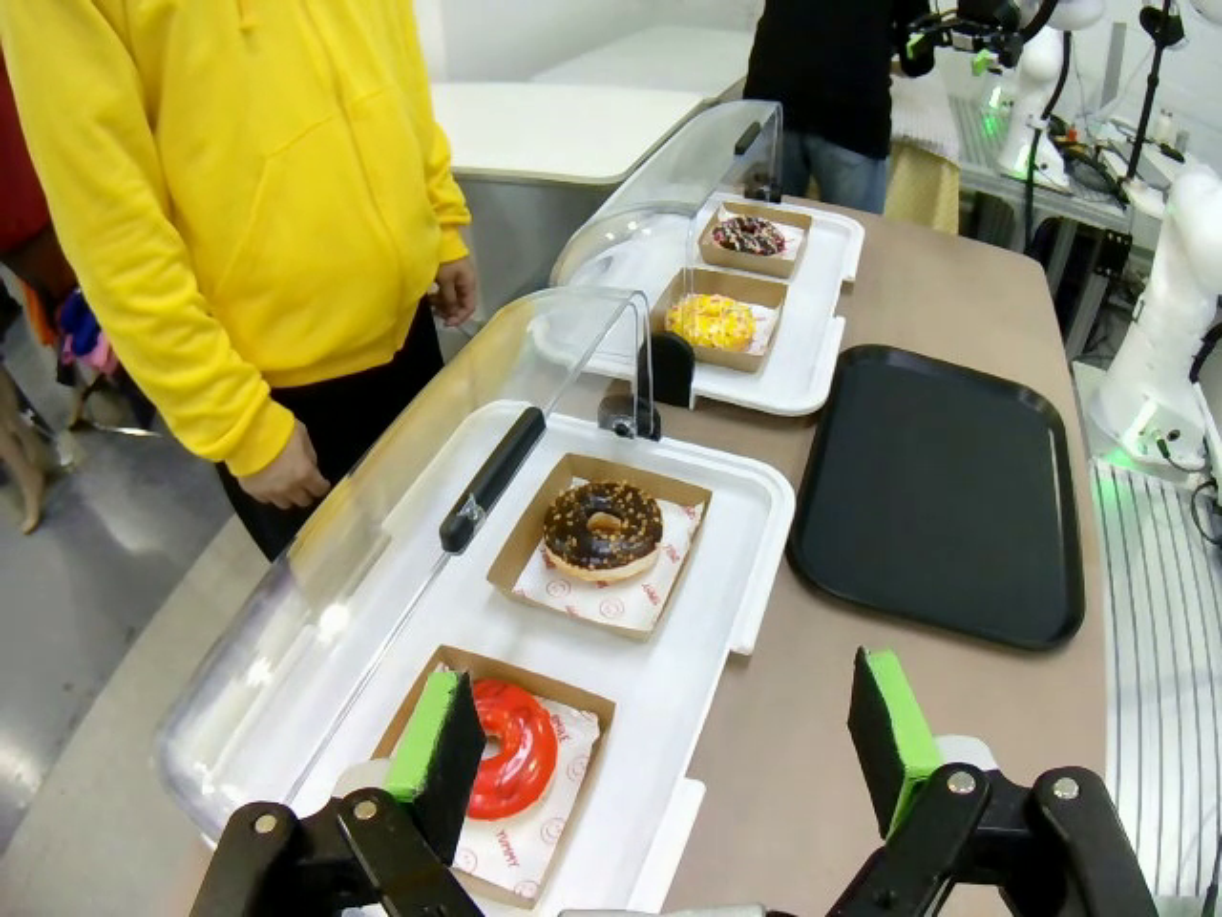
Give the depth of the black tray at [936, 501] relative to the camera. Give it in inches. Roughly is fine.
23 in.
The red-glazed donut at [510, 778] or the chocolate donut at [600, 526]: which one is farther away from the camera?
The chocolate donut.
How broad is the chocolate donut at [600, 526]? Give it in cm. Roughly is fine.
9 cm.
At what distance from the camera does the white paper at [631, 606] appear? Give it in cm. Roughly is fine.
50 cm.
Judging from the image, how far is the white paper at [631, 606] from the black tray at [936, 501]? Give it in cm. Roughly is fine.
29 cm.
